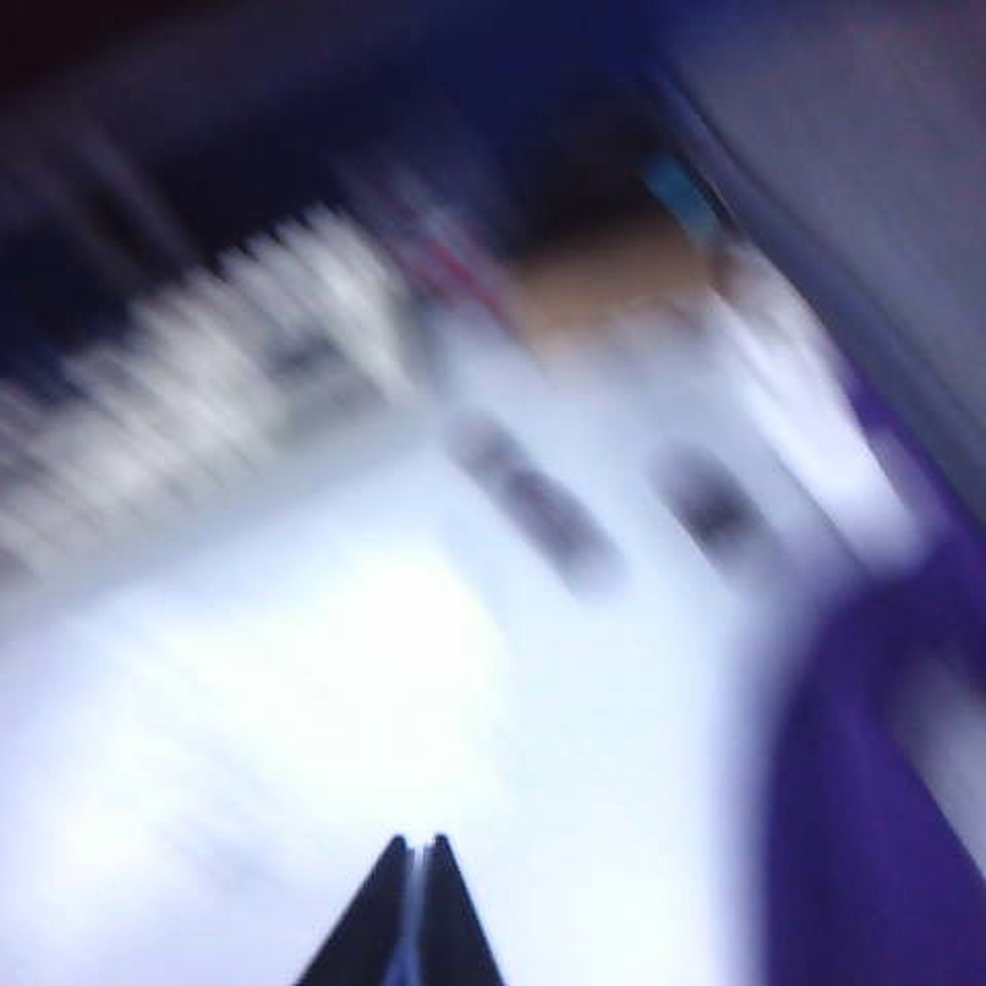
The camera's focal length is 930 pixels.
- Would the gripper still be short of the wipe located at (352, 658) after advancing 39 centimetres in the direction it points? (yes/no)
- No
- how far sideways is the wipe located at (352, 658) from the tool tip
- 5.8 centimetres left
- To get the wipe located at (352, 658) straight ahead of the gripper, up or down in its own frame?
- Down
